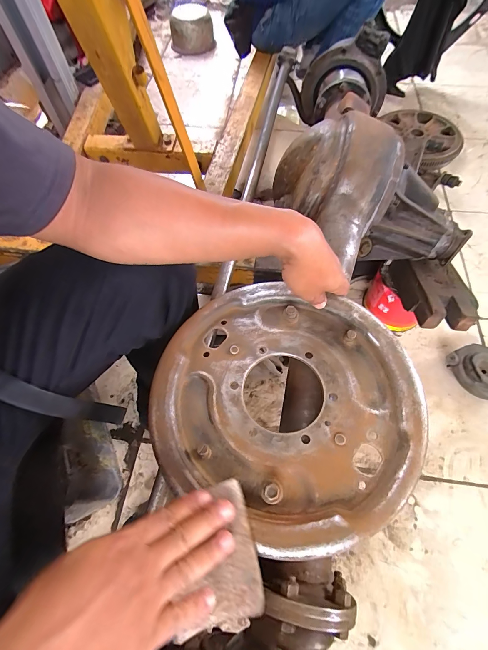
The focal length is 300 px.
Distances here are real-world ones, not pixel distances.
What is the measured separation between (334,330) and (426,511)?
485mm

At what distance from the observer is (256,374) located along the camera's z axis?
71.9cm

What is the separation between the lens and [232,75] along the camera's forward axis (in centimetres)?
131.0

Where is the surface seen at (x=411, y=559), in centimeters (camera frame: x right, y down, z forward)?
(31.3, 43.9, 55.7)

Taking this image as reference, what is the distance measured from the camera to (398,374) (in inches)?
13.29

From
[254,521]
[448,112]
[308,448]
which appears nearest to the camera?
[254,521]

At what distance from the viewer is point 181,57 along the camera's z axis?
1327mm

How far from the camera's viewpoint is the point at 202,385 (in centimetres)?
36.0

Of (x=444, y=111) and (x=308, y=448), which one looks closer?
(x=308, y=448)

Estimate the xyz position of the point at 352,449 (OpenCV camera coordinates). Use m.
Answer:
(0.114, 0.130, 0.311)

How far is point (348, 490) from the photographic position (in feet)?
0.96

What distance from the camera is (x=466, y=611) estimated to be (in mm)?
518

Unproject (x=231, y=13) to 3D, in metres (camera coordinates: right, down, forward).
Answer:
(-0.042, -1.073, 1.026)

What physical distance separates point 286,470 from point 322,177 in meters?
0.43

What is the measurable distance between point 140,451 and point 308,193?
618 mm

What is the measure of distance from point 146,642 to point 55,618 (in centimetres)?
6.9

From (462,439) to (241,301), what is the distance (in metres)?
0.61

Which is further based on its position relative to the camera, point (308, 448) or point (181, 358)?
point (181, 358)

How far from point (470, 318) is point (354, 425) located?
38.1 cm

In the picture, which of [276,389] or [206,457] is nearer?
[206,457]

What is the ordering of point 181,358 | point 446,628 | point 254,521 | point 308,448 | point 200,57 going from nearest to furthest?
1. point 254,521
2. point 308,448
3. point 181,358
4. point 446,628
5. point 200,57

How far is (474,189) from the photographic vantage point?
975 mm

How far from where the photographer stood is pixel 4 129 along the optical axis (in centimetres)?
20.8
